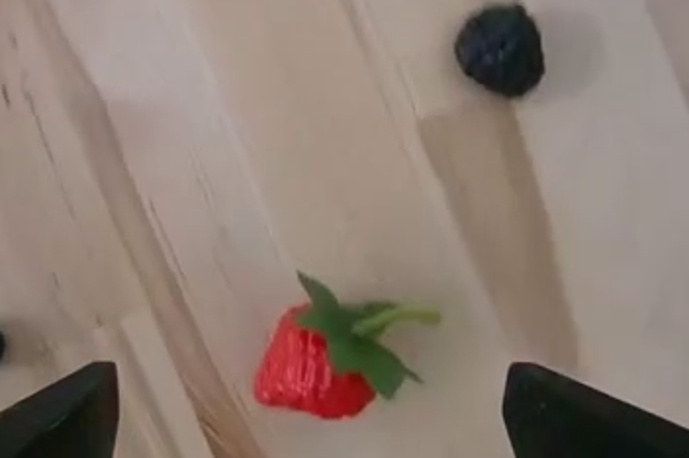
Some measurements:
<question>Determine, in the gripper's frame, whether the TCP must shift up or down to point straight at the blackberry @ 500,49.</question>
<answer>Move the gripper up.</answer>
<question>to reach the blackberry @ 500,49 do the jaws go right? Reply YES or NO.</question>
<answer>YES.</answer>
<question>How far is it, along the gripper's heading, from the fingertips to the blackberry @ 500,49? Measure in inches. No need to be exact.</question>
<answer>Estimated 4 inches.</answer>
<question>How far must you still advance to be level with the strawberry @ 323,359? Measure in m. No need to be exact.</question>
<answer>About 0.05 metres, forward only.</answer>
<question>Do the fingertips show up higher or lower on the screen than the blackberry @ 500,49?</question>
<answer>The fingertips are lower in the picture.</answer>
